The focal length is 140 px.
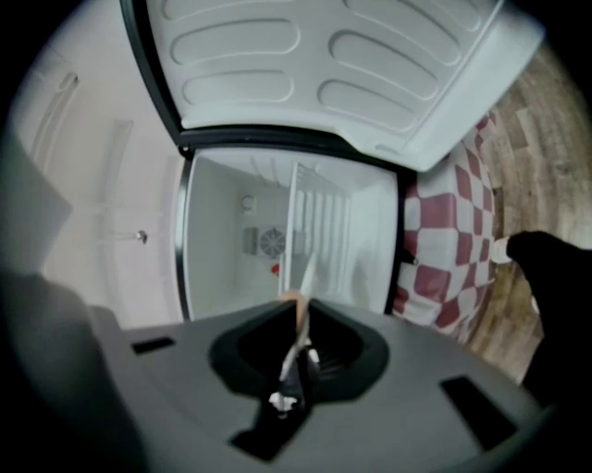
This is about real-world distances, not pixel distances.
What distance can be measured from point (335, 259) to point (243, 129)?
0.418m

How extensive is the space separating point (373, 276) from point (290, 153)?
1.038 ft

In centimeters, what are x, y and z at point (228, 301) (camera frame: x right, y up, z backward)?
(-19.6, -18.8, -33.8)

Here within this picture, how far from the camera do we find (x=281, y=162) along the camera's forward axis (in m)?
0.249

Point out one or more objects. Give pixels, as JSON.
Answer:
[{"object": "wire shelf", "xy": [318, 222]}]

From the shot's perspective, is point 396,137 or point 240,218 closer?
point 396,137

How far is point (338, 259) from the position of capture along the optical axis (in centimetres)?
45.0

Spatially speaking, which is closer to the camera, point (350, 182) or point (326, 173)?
point (326, 173)

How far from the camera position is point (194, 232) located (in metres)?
0.229

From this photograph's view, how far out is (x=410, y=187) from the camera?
0.835 ft

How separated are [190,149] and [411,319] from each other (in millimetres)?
546

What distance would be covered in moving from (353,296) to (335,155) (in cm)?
36.2

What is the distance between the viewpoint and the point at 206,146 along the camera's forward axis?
0.193m

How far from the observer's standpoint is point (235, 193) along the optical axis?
38.9cm

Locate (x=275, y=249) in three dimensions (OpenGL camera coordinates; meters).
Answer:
(-0.073, -0.050, -0.420)

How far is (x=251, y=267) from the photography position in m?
0.425

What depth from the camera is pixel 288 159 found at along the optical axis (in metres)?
0.237

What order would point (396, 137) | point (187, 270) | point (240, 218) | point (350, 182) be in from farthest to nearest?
point (240, 218)
point (350, 182)
point (187, 270)
point (396, 137)
